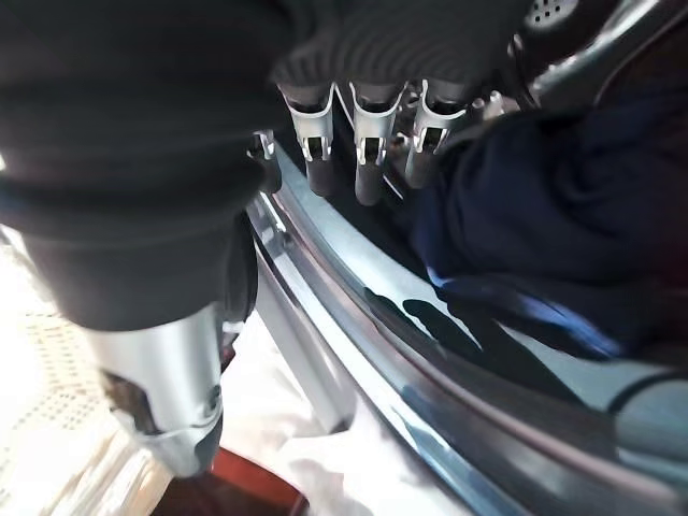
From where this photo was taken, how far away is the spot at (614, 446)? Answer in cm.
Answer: Roughly 10.5 cm.
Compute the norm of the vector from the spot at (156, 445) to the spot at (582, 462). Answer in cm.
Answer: That's roughly 12.5 cm.
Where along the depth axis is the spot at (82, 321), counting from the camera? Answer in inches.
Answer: The spot at (82, 321) sits about 2.6 in away.
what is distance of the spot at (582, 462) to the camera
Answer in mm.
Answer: Its depth is about 106 mm.
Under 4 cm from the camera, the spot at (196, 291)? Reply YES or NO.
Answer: NO.
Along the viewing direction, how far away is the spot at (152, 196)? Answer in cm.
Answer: Depth: 5.5 cm.
